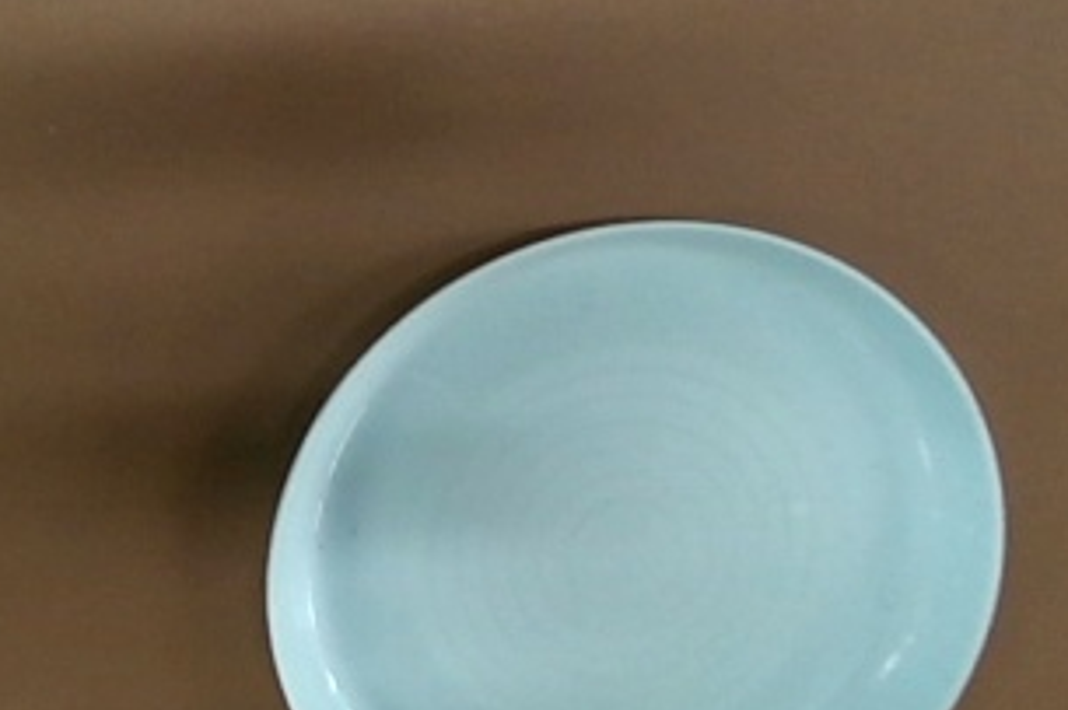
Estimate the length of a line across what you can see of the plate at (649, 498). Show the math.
Real size ≈ 18.4 cm
Opposite edges: (279, 663), (993, 449)
Size in pixels = √((993 − 279)² + (663 − 449)²) = 745 px
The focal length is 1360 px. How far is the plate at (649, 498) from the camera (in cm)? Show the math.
Distance = focal length × real size ÷ size in pixels = 1360 × 18.4 ÷ 745 = 33.6 cm
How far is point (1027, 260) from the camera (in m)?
0.337
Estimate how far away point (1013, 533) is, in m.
0.358
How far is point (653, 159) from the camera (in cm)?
32.4
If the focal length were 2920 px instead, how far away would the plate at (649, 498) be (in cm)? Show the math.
Distance = focal length × real size ÷ size in pixels = 2920 × 18.4 ÷ 745 = 72.1 cm
